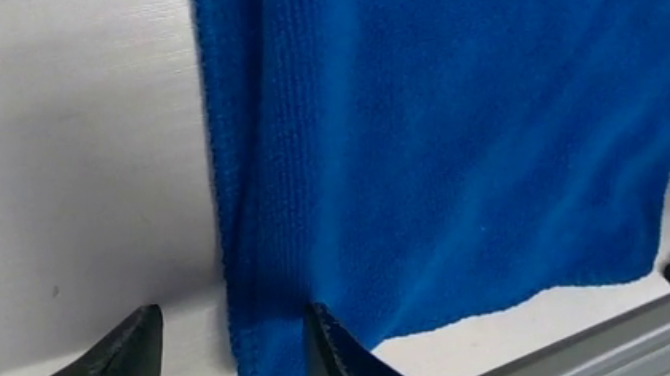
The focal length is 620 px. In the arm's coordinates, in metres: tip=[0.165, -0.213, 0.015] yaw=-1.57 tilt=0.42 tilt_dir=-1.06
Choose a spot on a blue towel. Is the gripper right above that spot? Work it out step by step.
Blue towel: pixel (471, 26)
Spot straight below the gripper: (221, 286)
Gap right in the picture ≈ 0.059 m
Gap up in the picture ≈ 0.059 m
Picture right, in the arm's axes = (cos(yaw), sin(yaw)) = (cos(-1.57), sin(-1.57)) = (0.001, -1.000)
Picture up, in the arm's axes = (-sin(yaw), cos(yaw)) = (1.000, 0.001)
Move = gap right · picture right + gap up · picture up = 0.059 · (0.001, -1.000) + 0.059 · (1.000, 0.001) = (0.059, -0.059) m
Goal = tip + move = (0.165, -0.213) + (0.059, -0.059) = (0.224, -0.272) m
Length of the move = √(0.059² + (-0.059)²) = 0.083 m
Lined up (within 0.02 m)? 0.083 ≥ 0.02, so no
